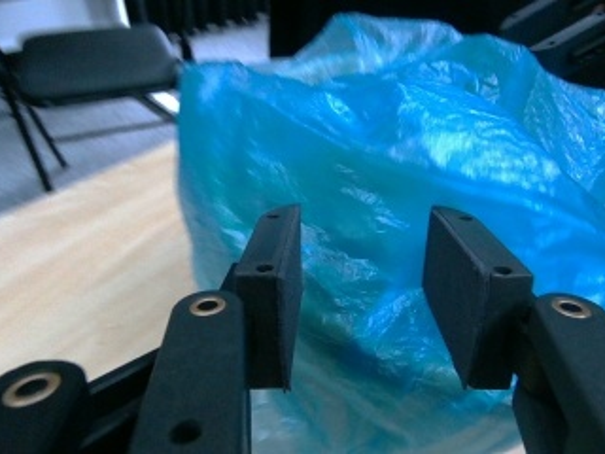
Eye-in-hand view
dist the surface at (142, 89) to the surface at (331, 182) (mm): 1036
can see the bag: Yes.
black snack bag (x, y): Not in this picture.
